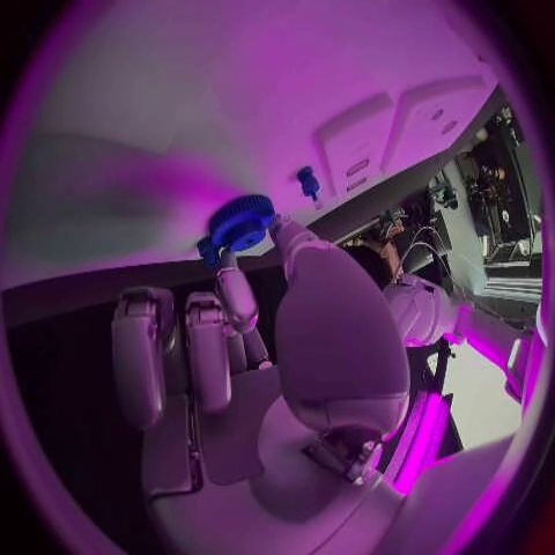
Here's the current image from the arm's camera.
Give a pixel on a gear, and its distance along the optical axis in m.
242,221, 0.12 metres
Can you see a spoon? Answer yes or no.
No
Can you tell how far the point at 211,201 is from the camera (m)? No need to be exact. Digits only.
0.10
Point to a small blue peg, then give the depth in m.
309,182, 0.11 metres
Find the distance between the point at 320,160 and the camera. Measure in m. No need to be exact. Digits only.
0.10
